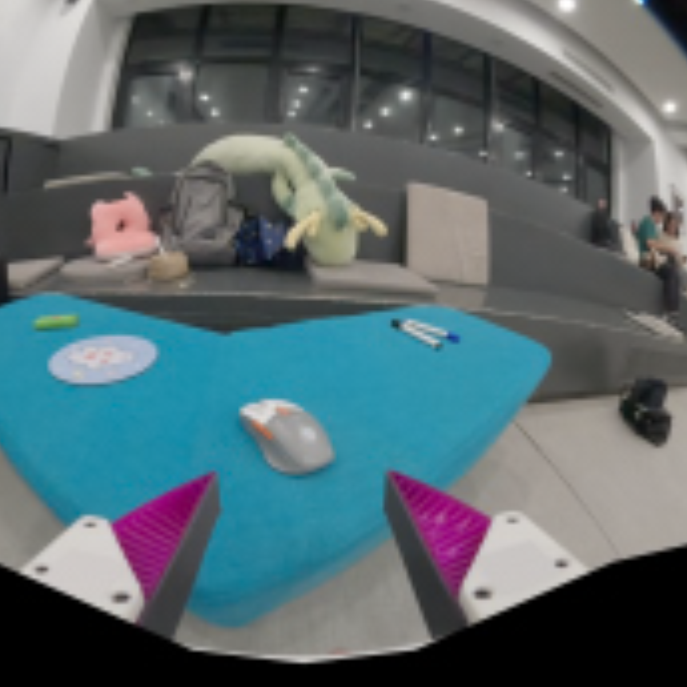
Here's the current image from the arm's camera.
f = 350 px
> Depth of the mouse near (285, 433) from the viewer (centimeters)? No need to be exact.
34 cm
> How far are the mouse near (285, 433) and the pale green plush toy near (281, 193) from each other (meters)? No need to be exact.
1.28 m
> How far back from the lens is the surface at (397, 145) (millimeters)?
1985 mm
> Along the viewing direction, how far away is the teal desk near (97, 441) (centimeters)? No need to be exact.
30 cm
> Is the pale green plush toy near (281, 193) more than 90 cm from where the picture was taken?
yep
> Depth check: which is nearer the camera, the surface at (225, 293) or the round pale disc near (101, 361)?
the round pale disc near (101, 361)
